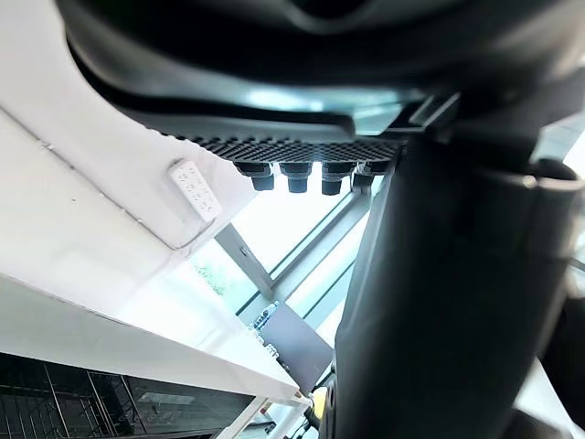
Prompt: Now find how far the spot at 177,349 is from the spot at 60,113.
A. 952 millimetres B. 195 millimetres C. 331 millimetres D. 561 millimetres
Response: D.

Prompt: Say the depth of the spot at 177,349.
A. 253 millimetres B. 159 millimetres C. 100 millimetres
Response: A.

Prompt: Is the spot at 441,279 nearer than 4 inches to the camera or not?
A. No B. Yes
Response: B.

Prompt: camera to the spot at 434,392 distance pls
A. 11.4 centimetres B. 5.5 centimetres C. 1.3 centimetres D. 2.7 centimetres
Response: B.

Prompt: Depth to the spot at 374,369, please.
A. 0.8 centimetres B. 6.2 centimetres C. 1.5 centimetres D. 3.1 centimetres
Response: B.

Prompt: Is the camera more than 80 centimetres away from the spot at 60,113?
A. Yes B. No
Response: B.

